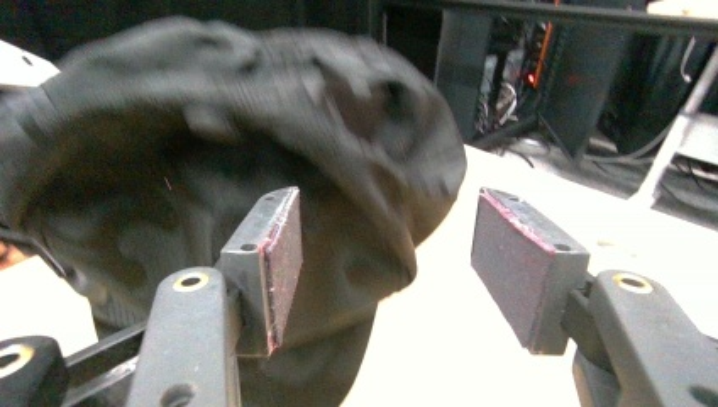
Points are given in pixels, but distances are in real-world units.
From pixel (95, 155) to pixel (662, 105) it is 200.3 centimetres.
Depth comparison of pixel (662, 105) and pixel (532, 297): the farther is pixel (662, 105).
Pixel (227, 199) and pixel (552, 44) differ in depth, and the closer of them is pixel (227, 199).
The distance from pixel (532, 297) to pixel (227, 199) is 13.0 centimetres.
